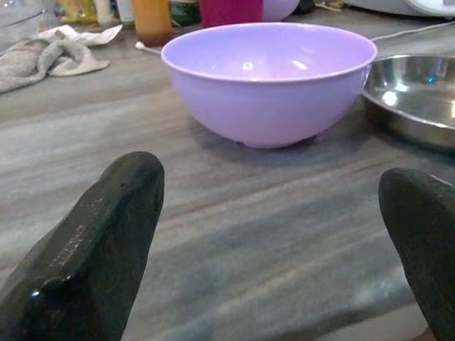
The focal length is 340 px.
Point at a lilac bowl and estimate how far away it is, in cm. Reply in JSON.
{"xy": [266, 85], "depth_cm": 17.2}
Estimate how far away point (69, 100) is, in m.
0.32
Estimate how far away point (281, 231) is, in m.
0.17
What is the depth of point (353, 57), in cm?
24.6
